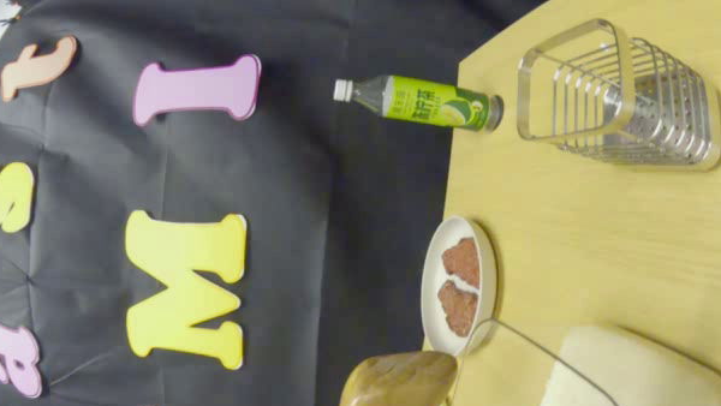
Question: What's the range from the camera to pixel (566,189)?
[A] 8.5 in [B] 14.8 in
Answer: B

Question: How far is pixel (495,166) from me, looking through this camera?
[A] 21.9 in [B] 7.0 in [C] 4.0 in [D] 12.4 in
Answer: A

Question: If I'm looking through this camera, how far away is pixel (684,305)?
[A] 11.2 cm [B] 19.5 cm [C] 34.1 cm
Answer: B

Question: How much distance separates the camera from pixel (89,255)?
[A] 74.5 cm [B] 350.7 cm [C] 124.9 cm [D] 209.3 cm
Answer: A

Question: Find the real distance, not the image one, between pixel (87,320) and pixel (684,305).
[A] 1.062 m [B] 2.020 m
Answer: A

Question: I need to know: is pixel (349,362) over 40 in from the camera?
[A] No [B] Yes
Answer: A

